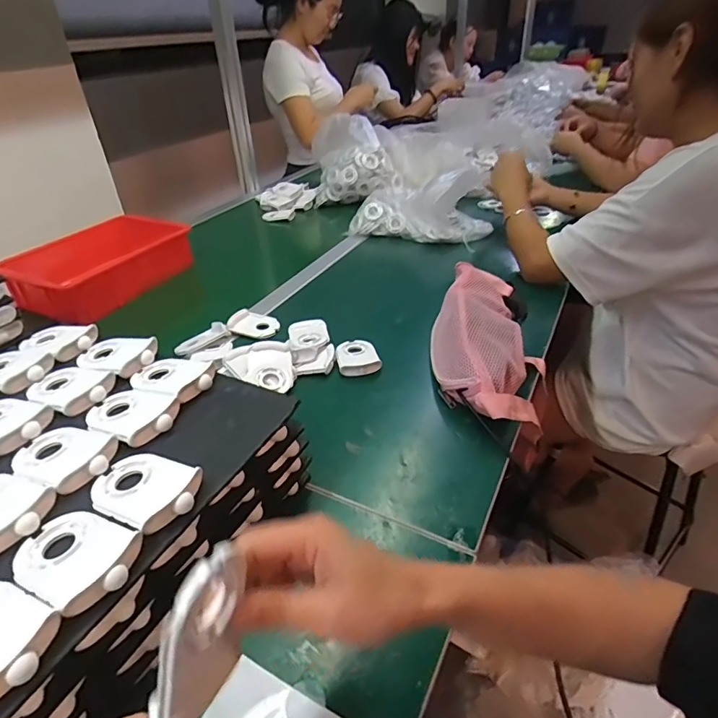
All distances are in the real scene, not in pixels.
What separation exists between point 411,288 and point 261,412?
1.915 feet

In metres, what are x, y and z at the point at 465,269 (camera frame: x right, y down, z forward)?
(0.174, -0.146, 0.771)

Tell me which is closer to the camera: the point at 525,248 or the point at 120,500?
the point at 120,500

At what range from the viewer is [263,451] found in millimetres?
435

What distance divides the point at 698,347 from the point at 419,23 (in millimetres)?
1769

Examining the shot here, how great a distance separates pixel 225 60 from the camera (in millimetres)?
1195

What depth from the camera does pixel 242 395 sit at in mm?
462

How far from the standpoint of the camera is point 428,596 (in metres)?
0.28

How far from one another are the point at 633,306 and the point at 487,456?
22.06 inches

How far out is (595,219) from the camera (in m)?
0.81

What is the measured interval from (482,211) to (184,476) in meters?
1.12

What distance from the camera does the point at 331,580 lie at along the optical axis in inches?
10.59

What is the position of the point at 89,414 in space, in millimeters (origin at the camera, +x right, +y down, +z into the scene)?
(-254, 53, 444)

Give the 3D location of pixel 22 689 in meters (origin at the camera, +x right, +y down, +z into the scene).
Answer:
(-0.186, 0.183, 0.261)

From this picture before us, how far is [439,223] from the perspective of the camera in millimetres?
1040

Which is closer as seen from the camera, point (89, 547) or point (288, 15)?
point (89, 547)

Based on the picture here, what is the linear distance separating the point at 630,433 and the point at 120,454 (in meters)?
0.90

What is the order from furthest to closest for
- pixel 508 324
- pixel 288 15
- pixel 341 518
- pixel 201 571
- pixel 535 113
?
pixel 535 113, pixel 288 15, pixel 508 324, pixel 341 518, pixel 201 571

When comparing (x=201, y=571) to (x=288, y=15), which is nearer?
(x=201, y=571)

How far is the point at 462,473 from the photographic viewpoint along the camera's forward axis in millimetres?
519

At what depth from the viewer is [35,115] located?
120.9 cm

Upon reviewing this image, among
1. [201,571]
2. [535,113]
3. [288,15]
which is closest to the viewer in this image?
[201,571]

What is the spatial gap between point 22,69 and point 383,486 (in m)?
1.35
